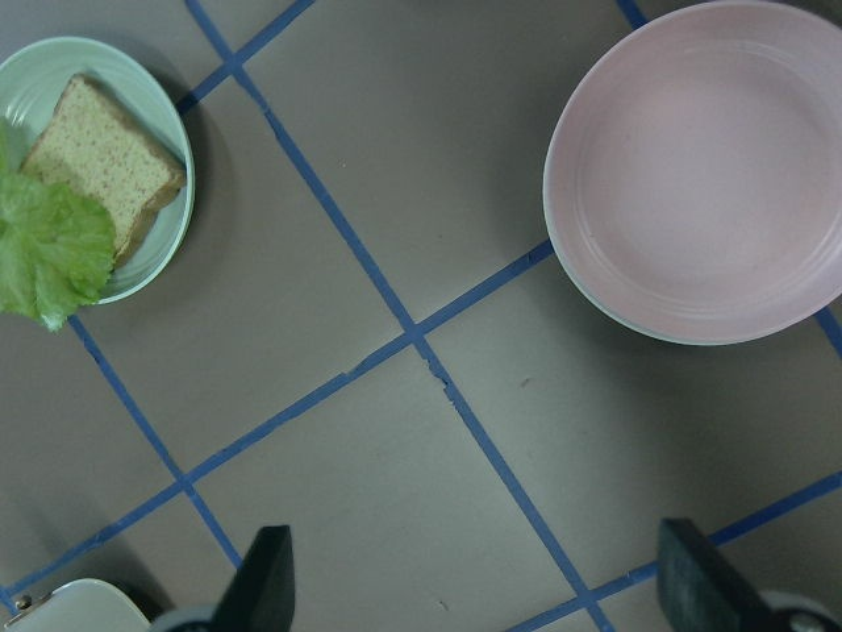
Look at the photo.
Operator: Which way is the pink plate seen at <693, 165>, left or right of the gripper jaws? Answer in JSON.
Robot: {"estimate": "right"}
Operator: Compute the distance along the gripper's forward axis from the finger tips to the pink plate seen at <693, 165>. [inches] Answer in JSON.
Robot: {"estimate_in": 9.9}
